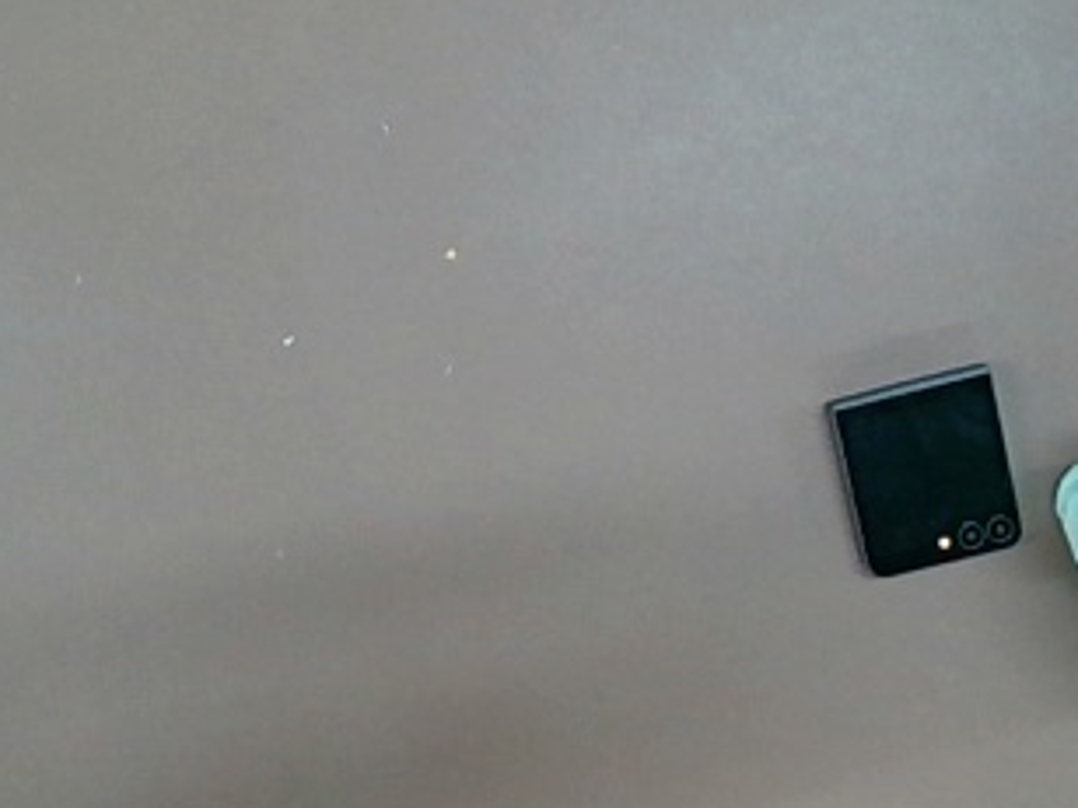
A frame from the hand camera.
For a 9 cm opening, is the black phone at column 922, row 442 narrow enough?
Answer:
yes
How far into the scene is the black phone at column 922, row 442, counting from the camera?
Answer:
Close to 60 cm.
